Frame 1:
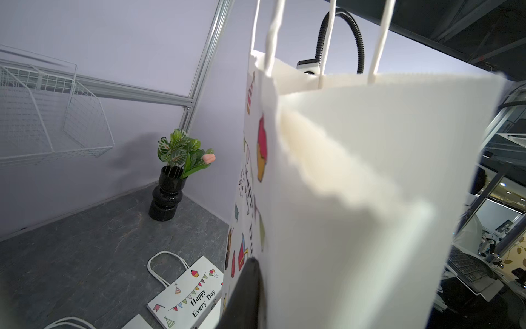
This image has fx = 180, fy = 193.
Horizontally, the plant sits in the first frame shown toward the left.
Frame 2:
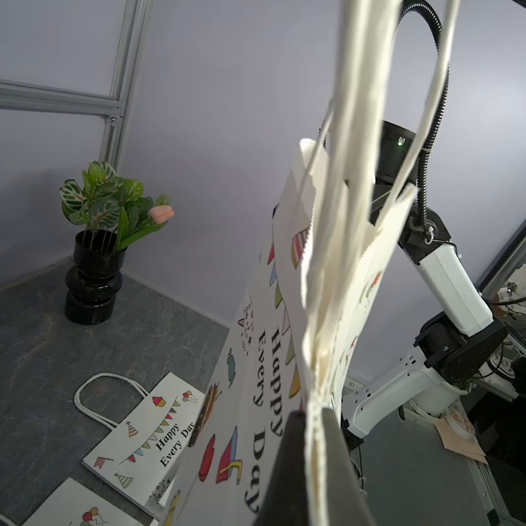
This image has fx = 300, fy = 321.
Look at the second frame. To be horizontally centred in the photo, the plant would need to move right.
